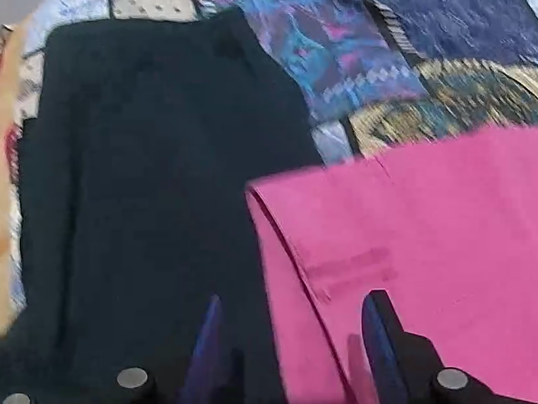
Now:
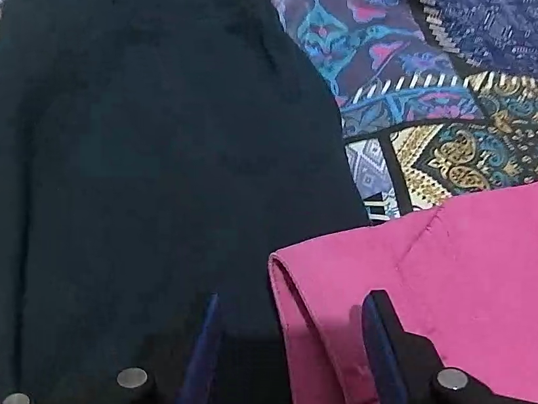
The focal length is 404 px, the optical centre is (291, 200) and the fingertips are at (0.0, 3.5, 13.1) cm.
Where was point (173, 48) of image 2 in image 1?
[178, 70]
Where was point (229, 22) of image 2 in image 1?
[220, 49]
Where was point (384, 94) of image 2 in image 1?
[345, 88]
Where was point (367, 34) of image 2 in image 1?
[336, 48]
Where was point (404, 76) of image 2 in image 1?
[361, 72]
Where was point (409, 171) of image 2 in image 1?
[364, 140]
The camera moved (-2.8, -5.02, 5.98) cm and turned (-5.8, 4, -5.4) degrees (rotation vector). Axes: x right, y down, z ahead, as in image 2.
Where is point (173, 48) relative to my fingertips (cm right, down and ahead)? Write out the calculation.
In image 1: (178, 70)
Lens distortion: noticeable, but triangulation still works here
Without the rotation = (178, 70) rotated by (5.8, -4, 5.4) degrees = (157, 7)
Parallax in y = 7 - 48 = -41 px
Pixels from centre = 7 - 200 = -193 px
Depth = (focal length * move down - pixels from centre * move ahead) / parallax = (404 * (-5.02) - (-193) * 5.98) / (-41) = (-2028.08 - (-1154.14)) / (-41) = -873.94 / (-41) = 21.3 cm
Right of the camera ~ -6.7 cm
Down from the camera ~ -8.7 cm
Offset = (right, down, depth) - fingertips = (-6.7, -8.7, 21.3) - (0.0, 3.5, 13.1) = (-6.7, -12.2, 8.2) cm
Is that point where the fingertips would close? no
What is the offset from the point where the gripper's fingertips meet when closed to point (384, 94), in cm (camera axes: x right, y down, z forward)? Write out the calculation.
In image 1: (345, 88)
Lens distortion: small
Without the rotation = (345, 88) rotated by (5.8, -4, 5.4) degrees = (330, 48)
Parallax in x = 330 - 384 = -54 px
Pixels from centre = 330 - 291 = 39 px
Depth = (focal length * move right - pixels from centre * move ahead) / parallax = (404 * (-2.8) - 39 * 5.98) / (-54) = (-1131.2 - 233.22) / (-54) = -1364.42 / (-54) = 25.3 cm
Right of the camera ~ 6.0 cm
Down from the camera ~ -6.8 cm
Offset = (right, down, depth) - fingertips = (6.0, -6.8, 25.3) - (0.0, 3.5, 13.1) = (6.0, -10.3, 12.2) cm
Is that point where the fingertips would close? no
